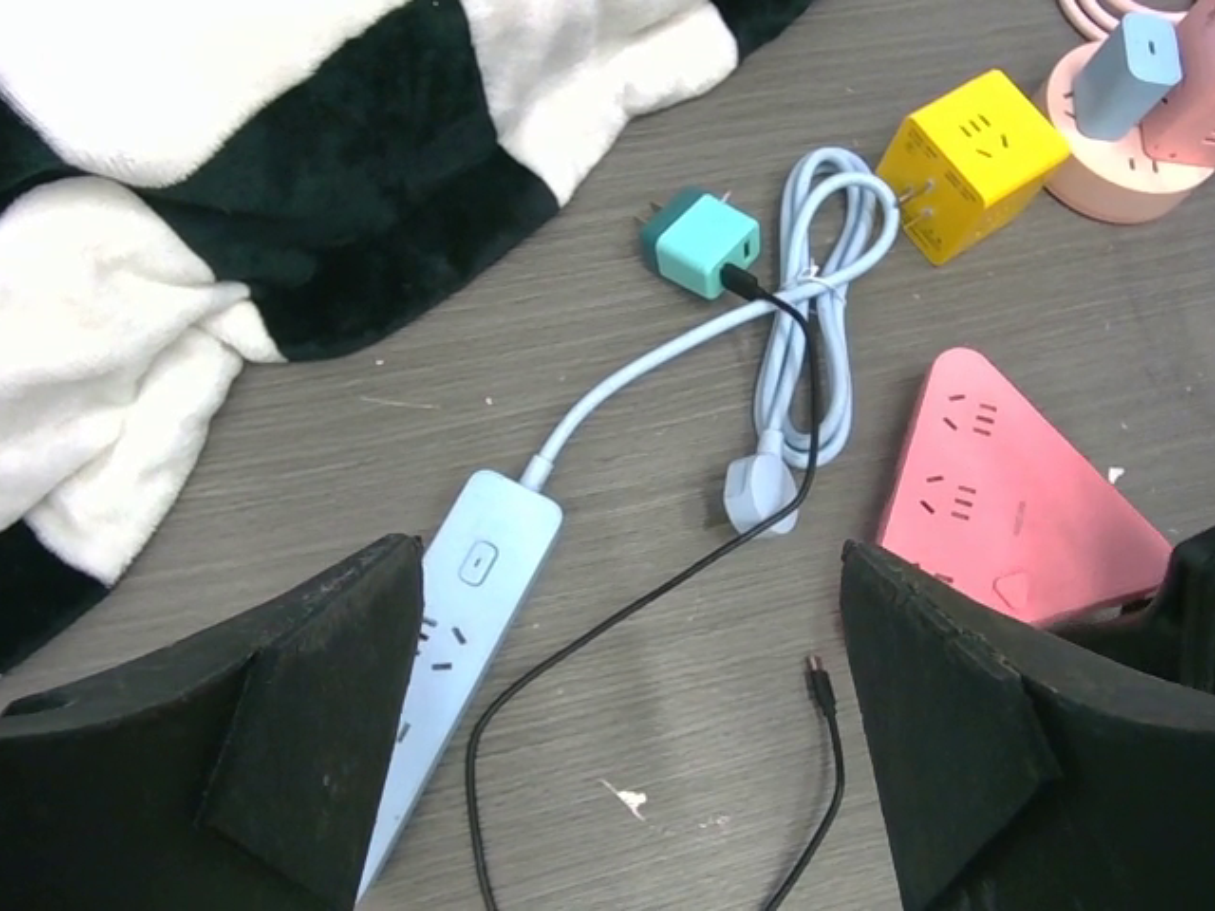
Query: Would a robot be mistaken if it reported that the teal adapter at <701, 236> appears left of the yellow cube at <976, 152> in the camera image?
Result: no
Query: If the teal adapter at <701, 236> were moved slightly leftward in the frame, would it get farther from the yellow cube at <976, 152> in the image?
Result: yes
